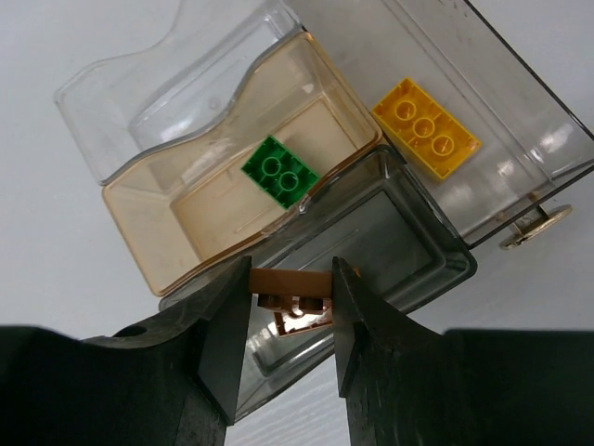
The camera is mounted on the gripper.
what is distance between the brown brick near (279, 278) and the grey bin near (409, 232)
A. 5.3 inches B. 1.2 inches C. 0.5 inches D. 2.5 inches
A

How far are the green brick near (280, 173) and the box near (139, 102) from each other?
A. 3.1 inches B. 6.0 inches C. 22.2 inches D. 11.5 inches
B

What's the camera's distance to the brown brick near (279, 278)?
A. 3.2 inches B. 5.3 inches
B

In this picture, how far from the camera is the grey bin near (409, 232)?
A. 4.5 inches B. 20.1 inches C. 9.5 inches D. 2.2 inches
C

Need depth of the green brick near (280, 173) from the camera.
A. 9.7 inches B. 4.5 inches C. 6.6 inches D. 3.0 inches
A

